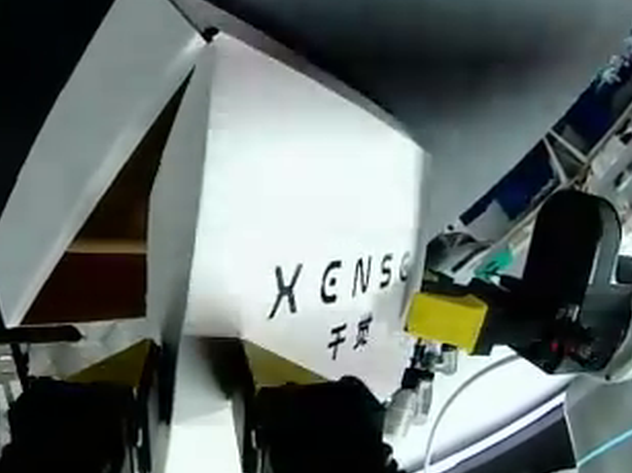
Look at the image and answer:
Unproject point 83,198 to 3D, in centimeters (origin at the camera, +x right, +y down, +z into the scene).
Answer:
(-6.6, -1.0, 11.1)

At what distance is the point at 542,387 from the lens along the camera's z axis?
4183mm

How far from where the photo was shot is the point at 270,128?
11.7 cm

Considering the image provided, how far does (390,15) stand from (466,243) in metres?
1.48

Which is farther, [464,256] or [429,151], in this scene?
[464,256]

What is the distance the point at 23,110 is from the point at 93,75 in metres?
0.03

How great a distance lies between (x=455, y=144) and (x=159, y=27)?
0.35 metres

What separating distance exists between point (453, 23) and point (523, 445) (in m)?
5.07

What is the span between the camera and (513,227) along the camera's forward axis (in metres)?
4.13

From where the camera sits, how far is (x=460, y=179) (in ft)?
1.70

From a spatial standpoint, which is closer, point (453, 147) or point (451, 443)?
point (453, 147)

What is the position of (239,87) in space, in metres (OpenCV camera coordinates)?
(-0.018, -0.037, 0.102)

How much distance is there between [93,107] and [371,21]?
0.13 m

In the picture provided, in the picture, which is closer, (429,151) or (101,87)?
(101,87)

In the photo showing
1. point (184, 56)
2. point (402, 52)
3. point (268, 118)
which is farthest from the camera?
point (402, 52)

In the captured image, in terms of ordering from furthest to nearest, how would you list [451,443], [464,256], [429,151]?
1. [451,443]
2. [464,256]
3. [429,151]

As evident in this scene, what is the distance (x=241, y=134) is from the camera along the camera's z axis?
0.11 meters

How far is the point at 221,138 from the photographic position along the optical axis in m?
0.10

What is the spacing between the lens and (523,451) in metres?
3.98

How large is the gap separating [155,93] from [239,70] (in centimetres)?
2.2

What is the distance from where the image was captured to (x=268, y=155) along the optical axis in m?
0.12

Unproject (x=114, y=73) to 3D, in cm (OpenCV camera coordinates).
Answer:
(-5.3, -4.4, 10.2)

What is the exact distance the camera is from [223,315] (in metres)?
0.12
